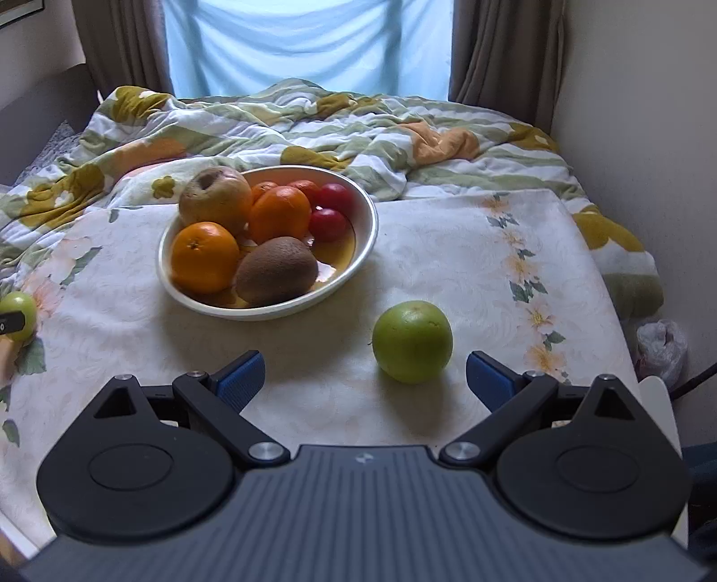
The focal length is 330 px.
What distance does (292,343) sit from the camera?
233 millimetres

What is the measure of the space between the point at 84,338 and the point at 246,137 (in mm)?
745

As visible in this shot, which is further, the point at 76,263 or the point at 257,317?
the point at 76,263

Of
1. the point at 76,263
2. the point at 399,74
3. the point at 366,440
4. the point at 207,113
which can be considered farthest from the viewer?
the point at 399,74

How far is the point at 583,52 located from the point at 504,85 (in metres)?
0.395

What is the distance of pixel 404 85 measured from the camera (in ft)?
4.306

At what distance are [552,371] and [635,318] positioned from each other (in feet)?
1.237

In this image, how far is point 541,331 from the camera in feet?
0.781

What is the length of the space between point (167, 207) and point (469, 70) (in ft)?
4.070

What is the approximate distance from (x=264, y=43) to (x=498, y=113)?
1038mm

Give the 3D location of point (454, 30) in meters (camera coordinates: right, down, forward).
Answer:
(0.360, -0.963, 1.018)

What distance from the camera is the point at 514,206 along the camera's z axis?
0.350m

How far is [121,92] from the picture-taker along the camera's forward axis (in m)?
0.821

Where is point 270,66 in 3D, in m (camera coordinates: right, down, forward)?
(-0.411, -0.938, 1.252)

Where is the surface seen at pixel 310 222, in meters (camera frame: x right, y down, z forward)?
(-0.045, -0.046, 0.285)

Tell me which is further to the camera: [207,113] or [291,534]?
[207,113]

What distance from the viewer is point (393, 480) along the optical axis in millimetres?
49

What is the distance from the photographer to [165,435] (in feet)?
0.179

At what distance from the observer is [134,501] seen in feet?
0.116

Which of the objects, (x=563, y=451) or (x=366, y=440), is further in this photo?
(x=366, y=440)

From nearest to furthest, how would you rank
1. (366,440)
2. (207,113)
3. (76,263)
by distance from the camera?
(366,440) < (76,263) < (207,113)

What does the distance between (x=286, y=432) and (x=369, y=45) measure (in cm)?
147.3

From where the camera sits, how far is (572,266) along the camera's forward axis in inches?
10.95
